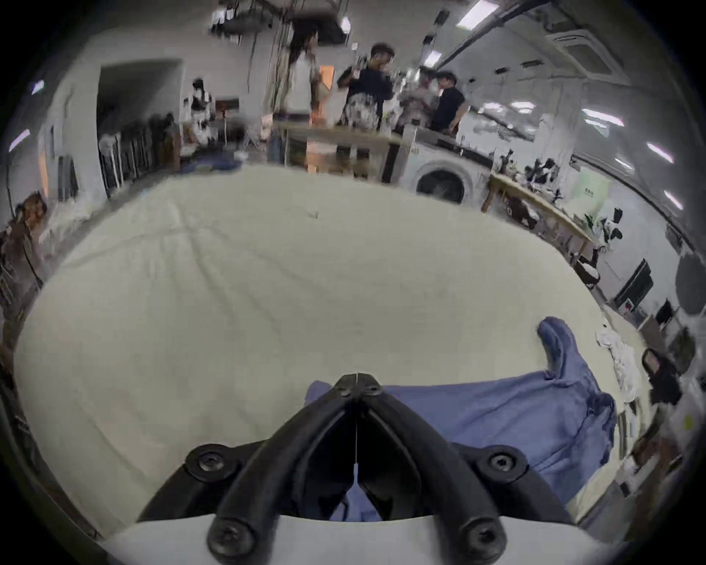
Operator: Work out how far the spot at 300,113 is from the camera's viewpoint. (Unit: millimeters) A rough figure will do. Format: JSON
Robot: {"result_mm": 1382}
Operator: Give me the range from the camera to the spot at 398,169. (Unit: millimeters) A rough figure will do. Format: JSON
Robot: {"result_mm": 1252}
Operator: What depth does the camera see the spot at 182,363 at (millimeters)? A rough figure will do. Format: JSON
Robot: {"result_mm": 182}
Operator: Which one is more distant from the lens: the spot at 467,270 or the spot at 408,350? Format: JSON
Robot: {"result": "spot at 467,270"}
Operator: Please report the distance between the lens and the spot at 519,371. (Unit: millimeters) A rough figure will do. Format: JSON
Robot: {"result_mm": 265}
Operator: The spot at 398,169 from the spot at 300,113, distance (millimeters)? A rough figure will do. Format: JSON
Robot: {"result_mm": 1037}
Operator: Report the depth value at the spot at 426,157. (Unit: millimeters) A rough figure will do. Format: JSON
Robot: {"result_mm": 1110}
